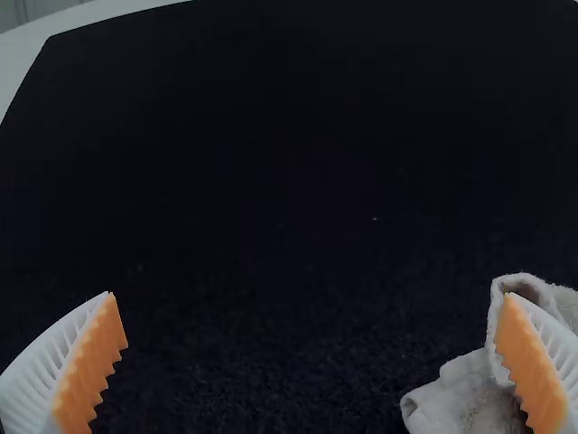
Prompt: Depth to the surface at (66, 262), please.
Response: 28.3cm

Prompt: Taking 10cm as the threshold, is the surface at (216, 352) beyond it from the camera?
Response: yes

Prompt: What is the distance between the camera and the surface at (418, 145)?
Response: 37.0cm

Prompt: How far from the camera would you say the surface at (489, 277) is?
Response: 27.3cm

Prompt: From this vantage point, how far off is the surface at (563, 68)?
Response: 50.5cm

